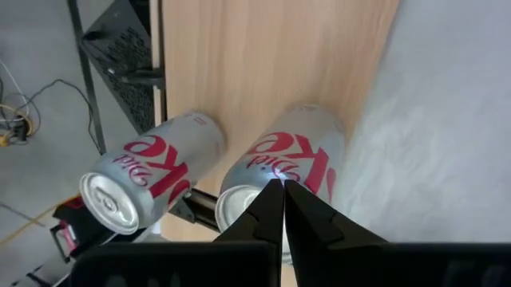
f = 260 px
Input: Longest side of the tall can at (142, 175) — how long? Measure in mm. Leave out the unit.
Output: 127
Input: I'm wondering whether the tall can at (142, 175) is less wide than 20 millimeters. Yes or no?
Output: No.
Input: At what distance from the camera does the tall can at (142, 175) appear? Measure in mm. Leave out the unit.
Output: 179
